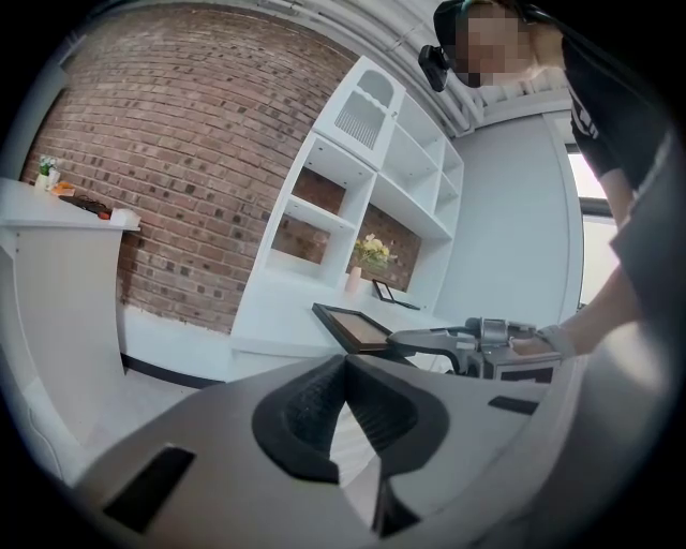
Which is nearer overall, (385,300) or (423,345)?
(423,345)

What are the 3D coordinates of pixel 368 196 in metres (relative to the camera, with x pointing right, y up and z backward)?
(0.095, 0.284, -0.565)

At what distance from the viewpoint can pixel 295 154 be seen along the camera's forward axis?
2.228 feet

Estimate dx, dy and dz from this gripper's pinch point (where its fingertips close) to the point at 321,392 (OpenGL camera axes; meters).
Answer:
(-0.020, -0.012, 0.034)

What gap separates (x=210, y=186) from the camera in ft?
1.749

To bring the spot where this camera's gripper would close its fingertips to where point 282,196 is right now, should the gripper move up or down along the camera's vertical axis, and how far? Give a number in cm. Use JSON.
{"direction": "up", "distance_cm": 27.7}

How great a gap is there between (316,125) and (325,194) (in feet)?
1.228

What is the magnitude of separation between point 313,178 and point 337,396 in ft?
2.826

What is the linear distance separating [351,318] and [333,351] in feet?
0.322

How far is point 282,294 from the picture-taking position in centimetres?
31.3

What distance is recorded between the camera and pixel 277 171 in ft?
2.159

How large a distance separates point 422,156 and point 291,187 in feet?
2.439

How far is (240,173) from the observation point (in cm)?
58.3

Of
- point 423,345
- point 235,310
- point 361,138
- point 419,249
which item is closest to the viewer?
point 423,345

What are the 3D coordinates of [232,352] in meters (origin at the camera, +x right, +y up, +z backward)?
(-0.107, -0.077, -0.130)

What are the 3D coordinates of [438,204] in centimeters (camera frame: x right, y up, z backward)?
(68.1, 48.8, -99.8)

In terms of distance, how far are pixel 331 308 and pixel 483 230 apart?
1.338m

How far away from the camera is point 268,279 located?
402 mm

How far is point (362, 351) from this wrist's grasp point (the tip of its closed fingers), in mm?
55

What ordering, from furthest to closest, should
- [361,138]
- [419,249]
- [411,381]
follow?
[419,249] > [361,138] > [411,381]

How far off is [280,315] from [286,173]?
29.03 inches

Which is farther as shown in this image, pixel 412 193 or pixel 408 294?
pixel 408 294

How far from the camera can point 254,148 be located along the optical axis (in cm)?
58.3

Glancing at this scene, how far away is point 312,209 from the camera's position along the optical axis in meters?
0.486

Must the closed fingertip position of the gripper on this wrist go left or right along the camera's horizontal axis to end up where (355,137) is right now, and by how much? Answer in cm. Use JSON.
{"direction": "right", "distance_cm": 3.9}

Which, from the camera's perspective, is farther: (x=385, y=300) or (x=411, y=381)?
(x=385, y=300)

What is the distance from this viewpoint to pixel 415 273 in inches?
42.81
